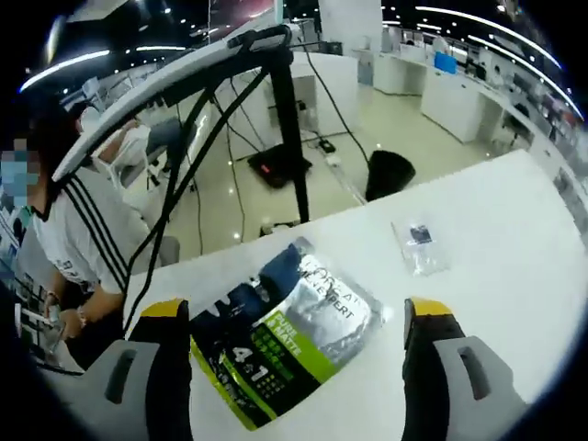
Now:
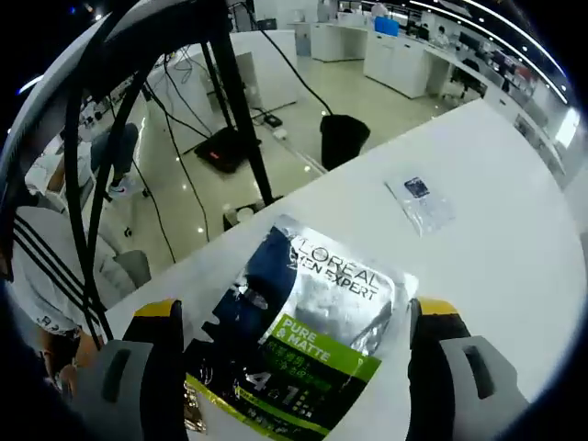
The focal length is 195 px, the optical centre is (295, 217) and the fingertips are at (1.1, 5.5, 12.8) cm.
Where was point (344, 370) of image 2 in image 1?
[307, 367]
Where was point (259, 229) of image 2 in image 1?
[279, 244]
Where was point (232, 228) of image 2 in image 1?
[259, 238]
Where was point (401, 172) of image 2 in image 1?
[414, 217]
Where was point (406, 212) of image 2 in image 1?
[404, 255]
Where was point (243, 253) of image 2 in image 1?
[261, 258]
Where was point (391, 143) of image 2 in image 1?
[418, 189]
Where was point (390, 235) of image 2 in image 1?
[381, 271]
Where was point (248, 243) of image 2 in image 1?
[267, 252]
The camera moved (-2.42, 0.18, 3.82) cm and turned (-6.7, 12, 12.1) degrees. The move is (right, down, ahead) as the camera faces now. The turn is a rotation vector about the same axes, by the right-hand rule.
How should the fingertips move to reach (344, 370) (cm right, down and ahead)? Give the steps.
Match in image 1: (307, 367)
Lens distortion: noticeable, but triangulation still works here
Corrected for the turn = (307, 367) rotated by (6.7, -12, -12.1) degrees = (293, 332)
Parallax in x = 293 - 344 = -51 px
Pixels from centre = 293 - 295 = -2 px
Depth = (focal length · move right - pixels from centre · move ahead) / parallax = (195 · (-2.42) - (-2) · 3.82) / (-51) = (-471.9 - (-7.64)) / (-51) = -464.26 / (-51) = 9.1 cm
Right of the camera ≈ 3.1 cm
Down from the camera ≈ 9.6 cm
Offset = (right, down, depth) - fingertips = (3.1, 9.6, 9.1) - (1.1, 5.5, 12.8) = (2.0, 4.1, -3.7) cm
Between the fingers? no
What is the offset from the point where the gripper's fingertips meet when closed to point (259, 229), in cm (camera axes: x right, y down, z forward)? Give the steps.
Match in image 1: (279, 244)
Lens distortion: small
Corrected for the turn = (279, 244) rotated by (6.7, -12, -12.1) degrees = (241, 229)
Parallax in x = 241 - 259 = -18 px
Pixels from centre = 241 - 295 = -54 px
Depth = (focal length · move right - pixels from centre · move ahead) / parallax = (195 · (-2.42) - (-54) · 3.82) / (-18) = (-471.9 - (-206.28)) / (-18) = -265.62 / (-18) = 14.8 cm
Right of the camera = (x - centre x) · depth / focal length = (259 - 295) · 14.8 / 195 = -2.7 cm
Down from the camera = (y - centre y) · depth / focal length = (229 - 217) · 14.8 / 195 = 0.9 cm
Offset = (right, down, depth) - fingertips = (-2.7, 0.9, 14.8) - (1.1, 5.5, 12.8) = (-3.8, -4.6, 2.0) cm
Between the fingers? no
